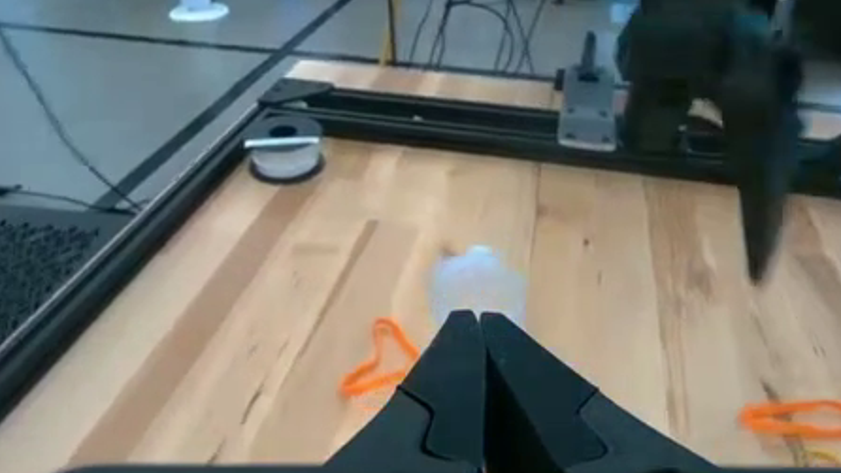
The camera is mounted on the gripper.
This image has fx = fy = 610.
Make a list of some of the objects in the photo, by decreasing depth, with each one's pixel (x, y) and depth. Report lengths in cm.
- round white and black container: [283, 149]; 52.6 cm
- orange rubber band: [357, 383]; 35.7 cm

